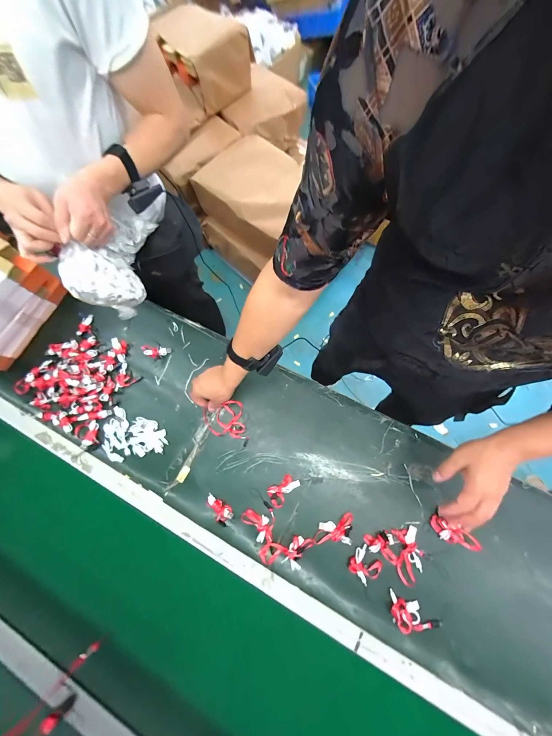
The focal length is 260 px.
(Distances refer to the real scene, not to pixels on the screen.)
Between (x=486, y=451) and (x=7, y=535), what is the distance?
98.3cm

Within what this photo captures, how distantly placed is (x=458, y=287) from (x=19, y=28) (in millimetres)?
1149

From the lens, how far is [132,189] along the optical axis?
509mm

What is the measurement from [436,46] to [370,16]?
0.044 meters

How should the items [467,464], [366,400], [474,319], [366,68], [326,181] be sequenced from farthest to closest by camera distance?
[366,400]
[467,464]
[474,319]
[326,181]
[366,68]

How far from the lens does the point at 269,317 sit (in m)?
0.410

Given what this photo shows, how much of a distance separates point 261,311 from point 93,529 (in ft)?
2.280

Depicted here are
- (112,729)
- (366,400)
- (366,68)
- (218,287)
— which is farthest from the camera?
(218,287)

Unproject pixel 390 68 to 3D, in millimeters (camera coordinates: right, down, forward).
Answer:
(72, -189, 167)

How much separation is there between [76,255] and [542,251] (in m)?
0.634

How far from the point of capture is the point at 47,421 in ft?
2.136

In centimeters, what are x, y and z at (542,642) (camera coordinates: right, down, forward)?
(51.6, 53.1, 51.2)

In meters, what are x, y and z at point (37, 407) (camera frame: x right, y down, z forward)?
(-0.599, 0.100, 0.663)

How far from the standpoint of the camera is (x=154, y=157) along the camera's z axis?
52.2cm

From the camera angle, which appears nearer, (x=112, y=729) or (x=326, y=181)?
(x=326, y=181)

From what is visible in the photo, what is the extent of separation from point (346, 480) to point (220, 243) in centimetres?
115.2

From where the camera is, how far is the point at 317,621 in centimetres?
52.0

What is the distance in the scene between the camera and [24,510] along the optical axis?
62.8cm

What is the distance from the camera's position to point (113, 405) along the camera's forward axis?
668 millimetres

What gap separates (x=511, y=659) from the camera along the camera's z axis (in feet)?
1.634

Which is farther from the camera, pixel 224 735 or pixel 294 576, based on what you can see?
pixel 224 735

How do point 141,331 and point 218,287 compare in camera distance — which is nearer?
point 141,331

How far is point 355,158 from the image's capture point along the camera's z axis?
0.212m
